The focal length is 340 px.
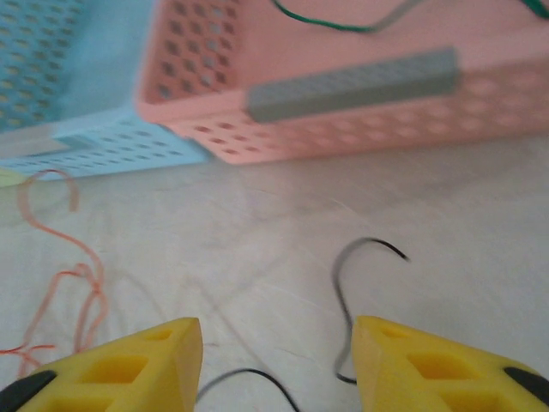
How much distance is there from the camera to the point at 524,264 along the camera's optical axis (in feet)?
0.507

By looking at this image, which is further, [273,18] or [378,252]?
[273,18]

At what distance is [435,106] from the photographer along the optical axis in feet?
0.465

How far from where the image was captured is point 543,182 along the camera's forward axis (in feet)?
0.529

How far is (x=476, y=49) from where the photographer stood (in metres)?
0.108

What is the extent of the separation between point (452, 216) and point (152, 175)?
21.4 centimetres

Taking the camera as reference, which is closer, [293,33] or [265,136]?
[265,136]

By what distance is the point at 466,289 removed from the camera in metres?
0.161

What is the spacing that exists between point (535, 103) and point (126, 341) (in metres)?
0.170

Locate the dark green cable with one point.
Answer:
[330, 23]

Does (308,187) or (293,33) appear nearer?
(308,187)

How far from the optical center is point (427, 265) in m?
0.171

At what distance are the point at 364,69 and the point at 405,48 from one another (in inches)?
4.42

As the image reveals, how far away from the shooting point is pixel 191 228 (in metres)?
0.238

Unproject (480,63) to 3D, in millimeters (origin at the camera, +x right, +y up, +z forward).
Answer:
(68, 46, 107)

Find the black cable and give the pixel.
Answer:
(337, 281)

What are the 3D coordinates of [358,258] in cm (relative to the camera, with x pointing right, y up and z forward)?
(4.9, -2.8, 18.5)

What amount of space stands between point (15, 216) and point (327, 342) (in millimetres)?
326

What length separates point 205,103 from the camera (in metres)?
0.149
